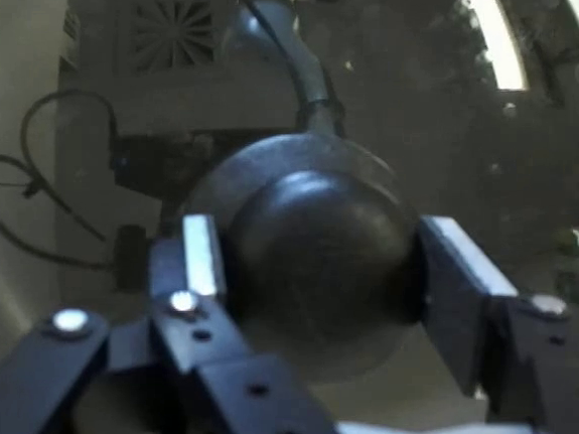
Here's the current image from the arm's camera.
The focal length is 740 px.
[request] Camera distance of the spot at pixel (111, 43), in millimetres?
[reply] Maybe 180 millimetres.
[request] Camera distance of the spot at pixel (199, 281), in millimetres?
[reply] Maybe 137 millimetres.
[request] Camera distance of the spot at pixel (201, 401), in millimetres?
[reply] Maybe 102 millimetres.
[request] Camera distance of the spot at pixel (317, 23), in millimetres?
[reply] Maybe 191 millimetres.
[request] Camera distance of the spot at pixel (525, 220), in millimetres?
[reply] Maybe 219 millimetres.
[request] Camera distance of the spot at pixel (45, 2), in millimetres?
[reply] Maybe 175 millimetres.
